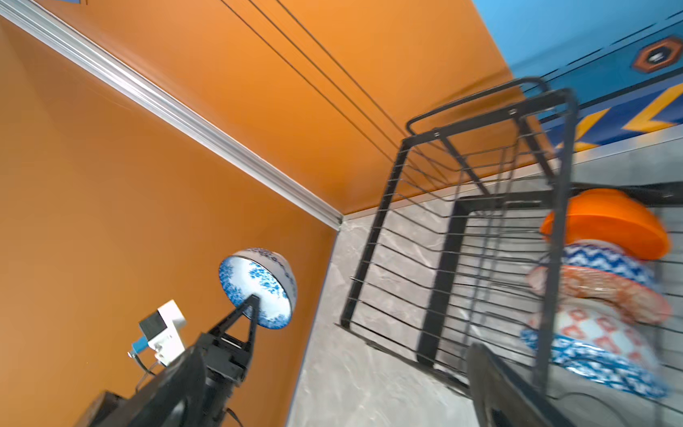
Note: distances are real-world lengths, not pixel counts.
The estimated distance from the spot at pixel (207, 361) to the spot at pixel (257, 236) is 0.465 metres.
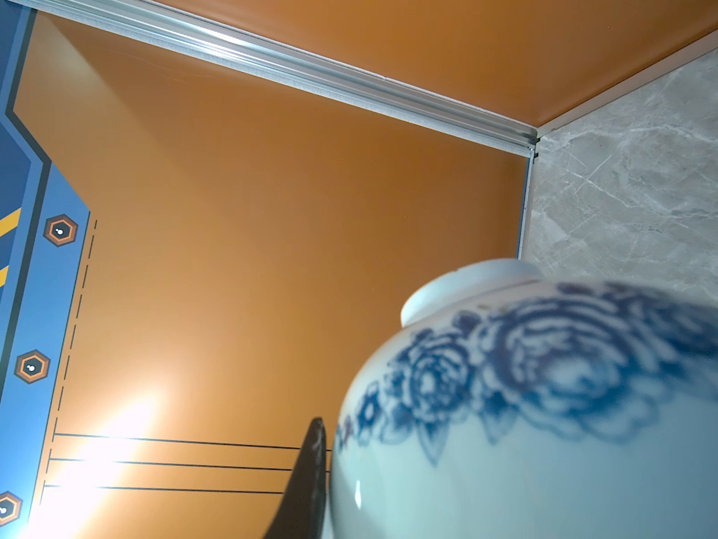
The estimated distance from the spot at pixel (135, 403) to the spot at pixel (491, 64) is 0.767 metres.
